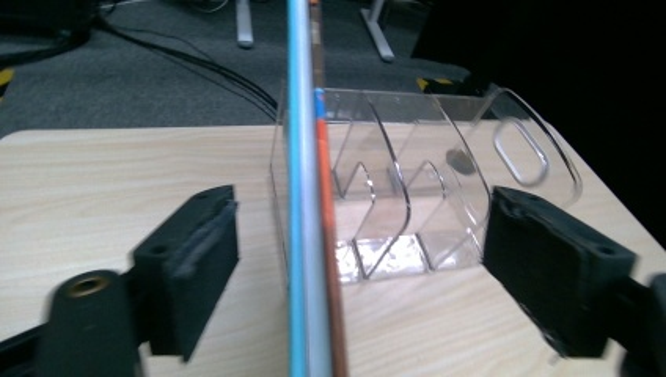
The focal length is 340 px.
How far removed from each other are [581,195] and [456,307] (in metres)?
0.322

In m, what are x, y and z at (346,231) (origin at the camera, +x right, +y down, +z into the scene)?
(0.015, 0.047, 0.375)

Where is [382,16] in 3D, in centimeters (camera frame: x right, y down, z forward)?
(30.0, -104.5, 206.0)

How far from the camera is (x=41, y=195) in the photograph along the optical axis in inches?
12.57

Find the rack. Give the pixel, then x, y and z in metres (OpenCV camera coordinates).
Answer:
(424, 195), at (0.114, 0.008, 0.425)

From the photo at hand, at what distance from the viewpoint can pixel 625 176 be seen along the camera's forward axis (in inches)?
41.66

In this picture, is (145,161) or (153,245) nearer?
(153,245)

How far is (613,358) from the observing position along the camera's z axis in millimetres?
362

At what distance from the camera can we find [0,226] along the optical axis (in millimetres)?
295

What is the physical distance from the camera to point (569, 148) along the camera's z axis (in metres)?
0.597

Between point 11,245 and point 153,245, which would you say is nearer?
point 153,245

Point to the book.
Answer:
(310, 236)

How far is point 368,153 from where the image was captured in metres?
0.324

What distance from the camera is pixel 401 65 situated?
1867 mm

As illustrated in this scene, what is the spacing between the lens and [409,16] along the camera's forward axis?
7.500 feet

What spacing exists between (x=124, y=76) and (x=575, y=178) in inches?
59.29

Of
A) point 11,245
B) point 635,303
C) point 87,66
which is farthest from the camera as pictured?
point 87,66

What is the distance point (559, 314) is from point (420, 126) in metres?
0.319

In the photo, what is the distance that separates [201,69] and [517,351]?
4.895 ft
